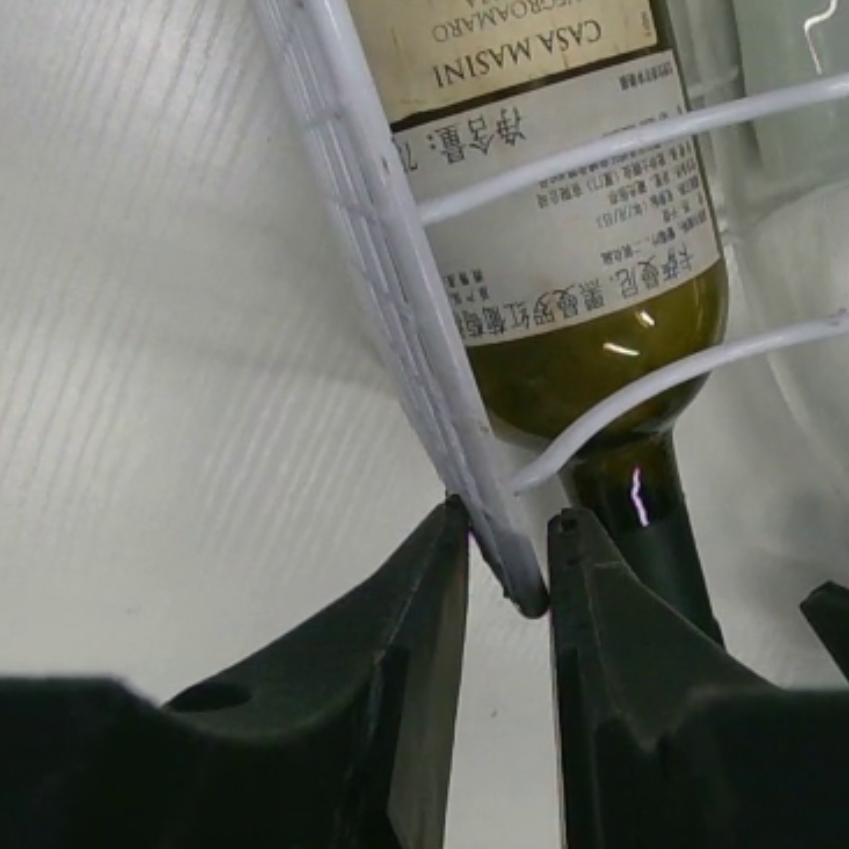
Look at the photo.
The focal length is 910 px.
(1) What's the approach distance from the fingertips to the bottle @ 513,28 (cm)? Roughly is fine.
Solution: 8 cm
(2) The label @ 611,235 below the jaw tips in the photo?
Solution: No
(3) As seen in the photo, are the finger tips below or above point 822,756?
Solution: Above
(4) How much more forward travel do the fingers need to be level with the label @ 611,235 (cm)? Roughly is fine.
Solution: 6 cm
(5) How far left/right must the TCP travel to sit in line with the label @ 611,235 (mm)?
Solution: Right: 18 mm
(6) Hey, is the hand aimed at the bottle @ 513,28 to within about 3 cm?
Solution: No
